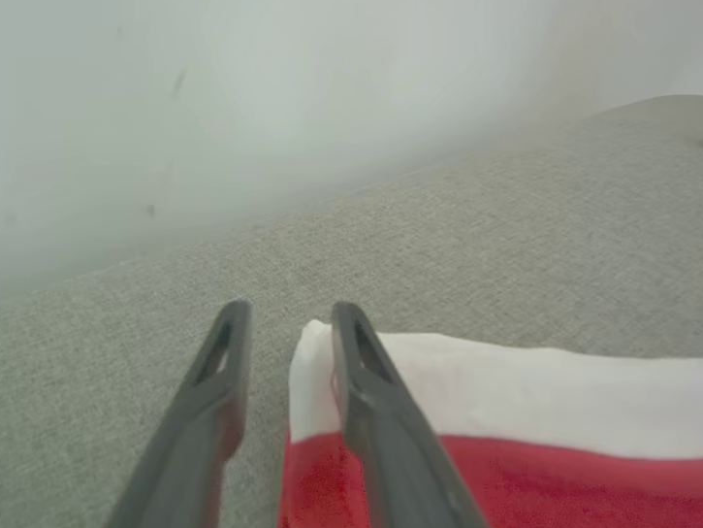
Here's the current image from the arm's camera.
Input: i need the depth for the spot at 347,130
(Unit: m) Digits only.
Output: 0.437
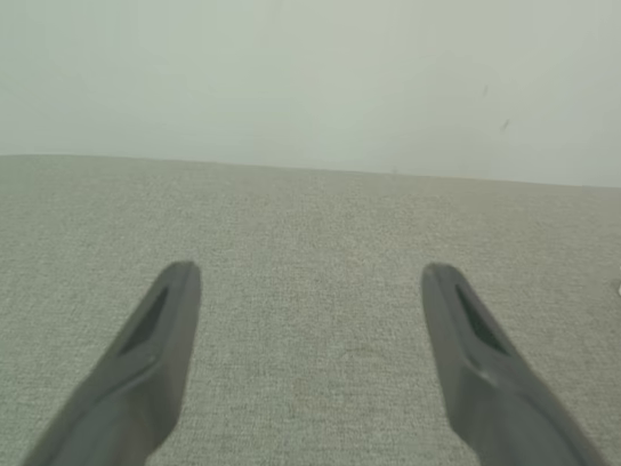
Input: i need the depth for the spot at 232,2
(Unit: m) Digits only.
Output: 0.591
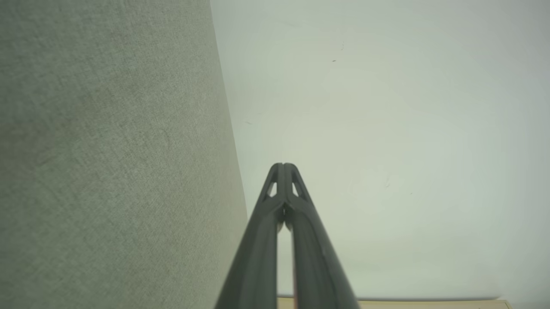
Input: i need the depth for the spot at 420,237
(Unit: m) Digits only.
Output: 0.651
